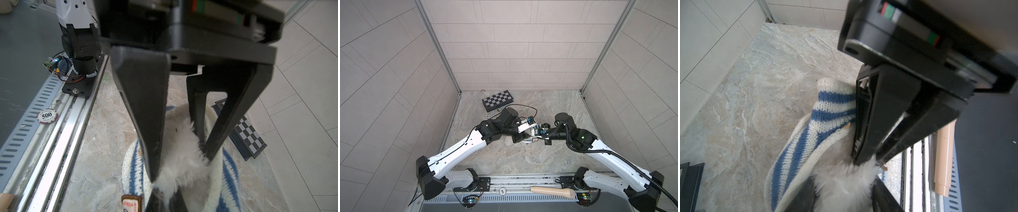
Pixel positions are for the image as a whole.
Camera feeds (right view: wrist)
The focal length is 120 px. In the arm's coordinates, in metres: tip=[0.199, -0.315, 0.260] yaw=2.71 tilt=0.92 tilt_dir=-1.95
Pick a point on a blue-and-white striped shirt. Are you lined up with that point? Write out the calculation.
Blue-and-white striped shirt: at (797, 152)
Going straight down, the gripper lands at: (849, 176)
Error right in the picture ≈ -0.033 m
Error up in the picture ≈ 0.019 m
Picture right, in the arm's axes = (cos(yaw), sin(yaw)) = (cos(2.71), sin(2.71)) = (-0.908, 0.418)
Picture up, in the arm's axes = (-sin(yaw), cos(yaw)) = (-0.418, -0.908)
Move = error right × picture right + error up × picture up = -0.033 × (-0.908, 0.418) + 0.019 × (-0.418, -0.908) = (0.022, -0.031) m
Target = tip + move = (0.199, -0.315) + (0.022, -0.031) = (0.221, -0.346) m
Length of the move = √(0.022² + (-0.031)²) = 0.038 m
Lined up (within 0.02 m)? 0.038 ≥ 0.02, so no
